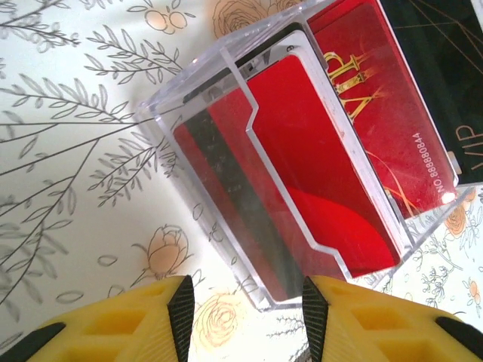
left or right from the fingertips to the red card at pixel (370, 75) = right
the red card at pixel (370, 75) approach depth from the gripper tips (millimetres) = 50
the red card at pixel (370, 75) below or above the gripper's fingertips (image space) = above
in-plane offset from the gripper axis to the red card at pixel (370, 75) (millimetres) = 47 to the right / 60 up
